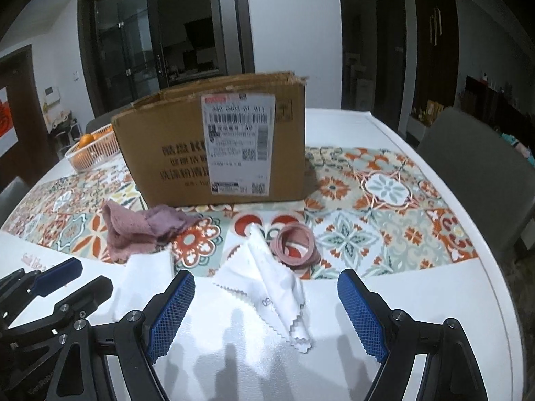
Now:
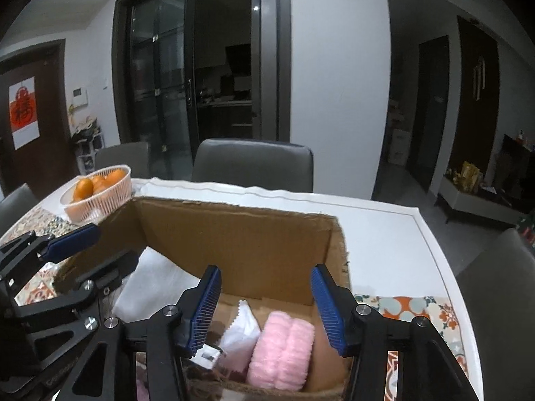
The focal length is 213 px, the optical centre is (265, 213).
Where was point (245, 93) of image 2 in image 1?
[208, 65]
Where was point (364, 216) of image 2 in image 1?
[323, 117]
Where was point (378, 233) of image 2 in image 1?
[336, 124]
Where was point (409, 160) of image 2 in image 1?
[376, 107]
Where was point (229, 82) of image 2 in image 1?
[191, 57]
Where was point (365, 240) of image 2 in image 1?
[325, 127]
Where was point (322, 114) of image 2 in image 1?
[283, 66]
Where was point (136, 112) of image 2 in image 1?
[110, 96]
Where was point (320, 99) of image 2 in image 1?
[280, 53]
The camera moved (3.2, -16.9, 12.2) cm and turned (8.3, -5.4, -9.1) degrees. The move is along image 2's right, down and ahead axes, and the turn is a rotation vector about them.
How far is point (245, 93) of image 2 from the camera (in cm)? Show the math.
In image 1: (208, 65)
Lens distortion: too large to triangulate
Depth ≈ 310.3 cm
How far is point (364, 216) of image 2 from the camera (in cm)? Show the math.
In image 1: (323, 117)
Lens distortion: too large to triangulate
Depth ≈ 44.4 cm
